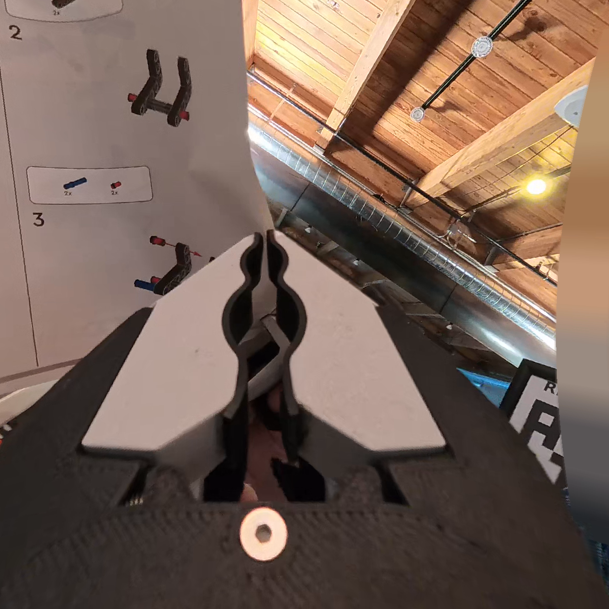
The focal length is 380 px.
is point (316, 190) nearer to camera compared to the curled white instruction page @ (119, 127)
(yes/no)
No
What depth does the camera see point (554, 497) at, in inches?
Approx. 2.5 inches
How far away from the viewer does point (552, 41) sit, in inches?
Approx. 94.6 inches
